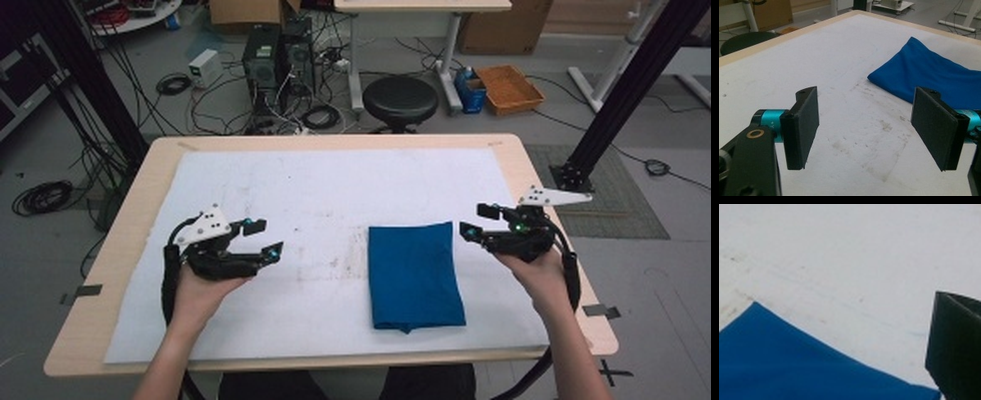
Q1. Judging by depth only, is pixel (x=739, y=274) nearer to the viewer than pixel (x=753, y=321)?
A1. no

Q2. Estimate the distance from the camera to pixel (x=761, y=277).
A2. The camera's distance to pixel (x=761, y=277) comes out to 35.3 centimeters.

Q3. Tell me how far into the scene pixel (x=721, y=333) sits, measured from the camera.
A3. Pixel (x=721, y=333) has a depth from the camera of 29.1 centimeters.

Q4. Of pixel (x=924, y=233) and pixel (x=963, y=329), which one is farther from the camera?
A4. When pixel (x=963, y=329) and pixel (x=924, y=233) are compared by camera distance, the farther is pixel (x=924, y=233).

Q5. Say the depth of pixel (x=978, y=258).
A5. The camera is separated from pixel (x=978, y=258) by 34.8 centimeters.

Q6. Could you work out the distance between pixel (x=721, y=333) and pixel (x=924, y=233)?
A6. The 3D distance between pixel (x=721, y=333) and pixel (x=924, y=233) comes to 22.0 centimeters.

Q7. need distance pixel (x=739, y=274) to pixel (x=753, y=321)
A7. Pixel (x=739, y=274) and pixel (x=753, y=321) are 8.5 centimeters apart.

